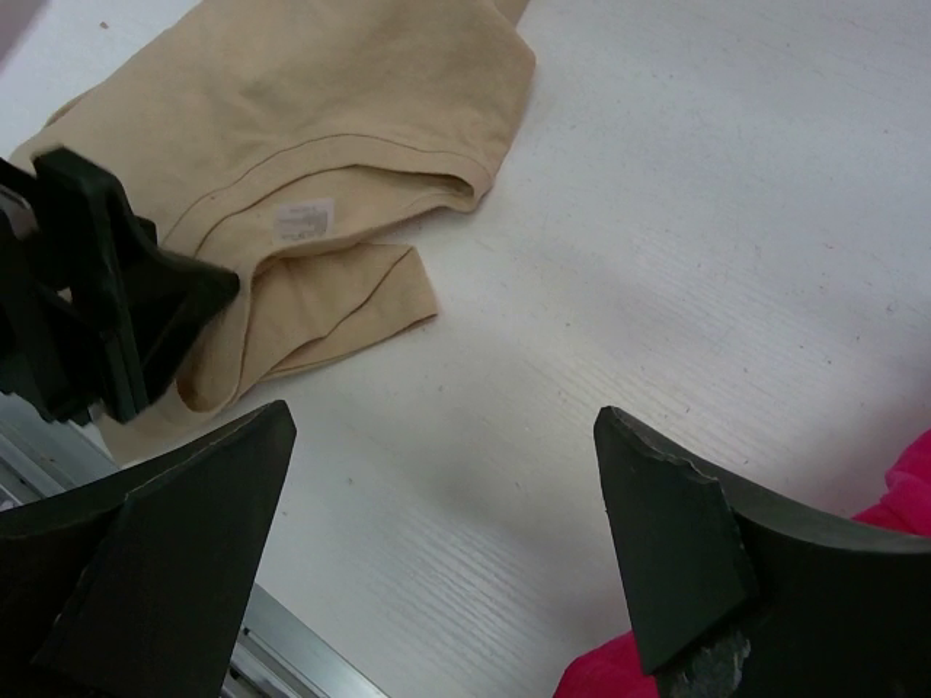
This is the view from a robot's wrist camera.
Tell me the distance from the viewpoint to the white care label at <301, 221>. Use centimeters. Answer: 31.3cm
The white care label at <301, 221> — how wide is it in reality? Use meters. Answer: 0.032m
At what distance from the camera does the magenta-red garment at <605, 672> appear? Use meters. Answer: 0.197m
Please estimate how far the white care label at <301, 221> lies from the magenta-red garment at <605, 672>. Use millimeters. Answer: 259mm
